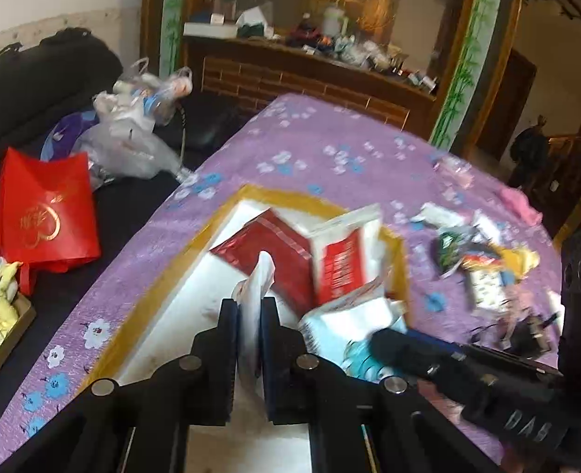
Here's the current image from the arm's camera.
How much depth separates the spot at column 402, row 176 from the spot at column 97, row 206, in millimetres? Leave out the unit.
171

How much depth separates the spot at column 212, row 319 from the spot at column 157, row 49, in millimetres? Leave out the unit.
973

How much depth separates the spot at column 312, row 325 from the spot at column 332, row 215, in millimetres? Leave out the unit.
138

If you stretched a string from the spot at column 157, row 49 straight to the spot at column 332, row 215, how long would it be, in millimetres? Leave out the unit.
1512

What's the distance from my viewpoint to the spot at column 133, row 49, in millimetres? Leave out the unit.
1231

